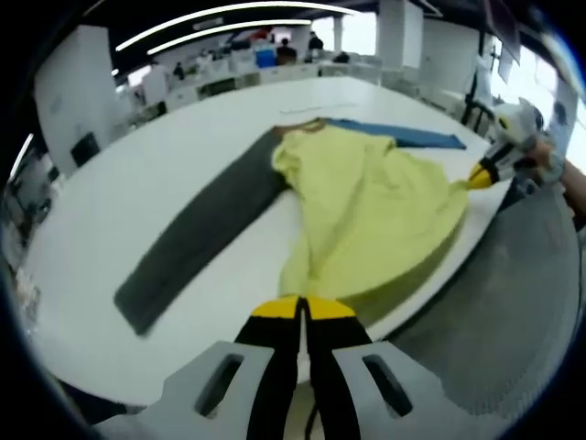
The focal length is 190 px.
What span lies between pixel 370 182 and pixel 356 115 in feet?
1.108

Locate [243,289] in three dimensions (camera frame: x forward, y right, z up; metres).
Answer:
(0.191, -0.061, -0.079)

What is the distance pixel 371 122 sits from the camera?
48.4 cm

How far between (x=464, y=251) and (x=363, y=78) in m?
2.663

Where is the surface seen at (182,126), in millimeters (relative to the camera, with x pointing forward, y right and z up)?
(564, -432, 324)

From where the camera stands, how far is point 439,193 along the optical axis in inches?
10.66

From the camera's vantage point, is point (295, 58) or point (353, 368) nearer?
point (353, 368)

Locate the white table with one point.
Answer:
(110, 206)

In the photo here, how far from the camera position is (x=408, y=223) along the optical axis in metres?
0.234

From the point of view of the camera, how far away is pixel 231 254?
0.220 m

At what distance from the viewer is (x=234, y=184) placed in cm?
30.4

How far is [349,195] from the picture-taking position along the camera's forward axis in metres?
0.260

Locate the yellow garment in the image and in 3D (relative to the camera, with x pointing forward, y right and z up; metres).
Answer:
(375, 215), at (0.251, 0.102, -0.001)

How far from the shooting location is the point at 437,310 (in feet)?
0.522

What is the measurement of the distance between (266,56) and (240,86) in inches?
37.75

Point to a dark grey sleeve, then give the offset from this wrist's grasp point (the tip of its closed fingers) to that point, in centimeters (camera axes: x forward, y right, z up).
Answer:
(197, 238), offset (10.8, -13.5, 1.9)

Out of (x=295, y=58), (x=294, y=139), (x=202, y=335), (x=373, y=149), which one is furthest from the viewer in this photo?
(x=295, y=58)

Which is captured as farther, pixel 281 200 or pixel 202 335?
pixel 281 200

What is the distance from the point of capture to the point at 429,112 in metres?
0.632

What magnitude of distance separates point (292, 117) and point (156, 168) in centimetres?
39.2
